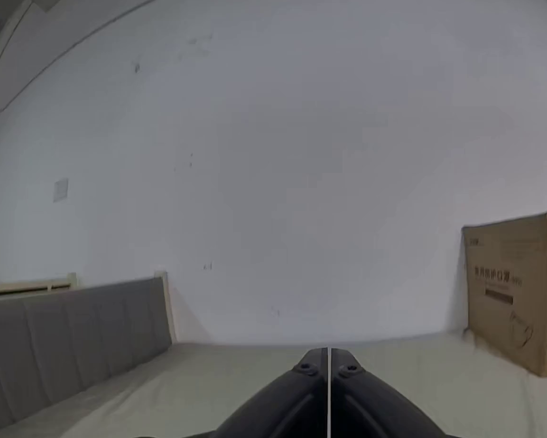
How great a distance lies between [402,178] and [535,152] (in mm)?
847

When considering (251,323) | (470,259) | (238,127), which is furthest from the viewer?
(238,127)

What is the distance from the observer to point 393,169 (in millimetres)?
1157

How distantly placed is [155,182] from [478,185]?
5.655 ft

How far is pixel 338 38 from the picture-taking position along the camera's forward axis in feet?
4.319

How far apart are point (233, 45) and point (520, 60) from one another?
184.2 cm

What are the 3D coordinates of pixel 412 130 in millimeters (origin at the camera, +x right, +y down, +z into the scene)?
(662, -446, 1151)

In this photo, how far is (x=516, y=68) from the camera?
100.7cm

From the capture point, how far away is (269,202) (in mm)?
1294

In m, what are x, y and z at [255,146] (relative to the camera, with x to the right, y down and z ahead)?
(-0.097, -0.368, 1.349)

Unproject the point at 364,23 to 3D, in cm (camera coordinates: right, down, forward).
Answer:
(47.3, -119.9, 129.2)

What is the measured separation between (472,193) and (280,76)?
118.1cm

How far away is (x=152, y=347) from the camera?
1.122 meters

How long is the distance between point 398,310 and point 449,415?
68.2 cm

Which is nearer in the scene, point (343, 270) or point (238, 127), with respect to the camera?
point (343, 270)

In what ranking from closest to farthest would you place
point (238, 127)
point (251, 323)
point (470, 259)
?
point (470, 259)
point (251, 323)
point (238, 127)

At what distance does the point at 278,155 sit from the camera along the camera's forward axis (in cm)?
131.2

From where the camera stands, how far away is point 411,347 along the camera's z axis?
0.908 m

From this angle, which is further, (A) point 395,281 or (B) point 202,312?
(B) point 202,312

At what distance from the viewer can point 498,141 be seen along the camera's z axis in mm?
1019

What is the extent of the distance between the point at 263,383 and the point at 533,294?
0.912 meters

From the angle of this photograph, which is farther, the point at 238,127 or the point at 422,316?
the point at 238,127

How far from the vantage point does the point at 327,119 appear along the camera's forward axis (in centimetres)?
127.0
